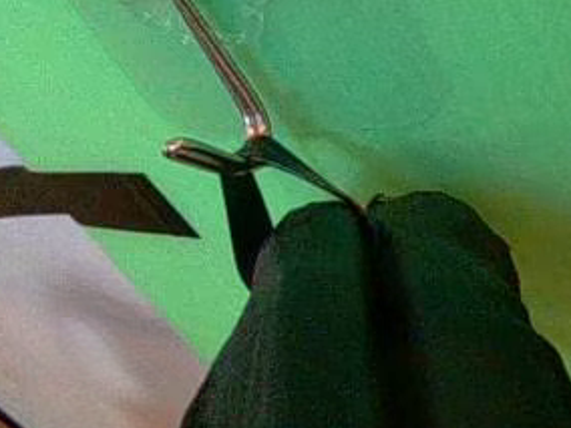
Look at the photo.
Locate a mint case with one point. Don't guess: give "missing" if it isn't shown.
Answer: missing
Say the depth of pixel (41, 15). Round it. Tell me briefly.
Answer: 12 centimeters.
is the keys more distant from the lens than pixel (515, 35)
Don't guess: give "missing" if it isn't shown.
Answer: missing
What is the direct line distance between pixel (11, 59) and pixel (445, 362)? Round it. Tell me briefly.
Answer: ~10 centimeters
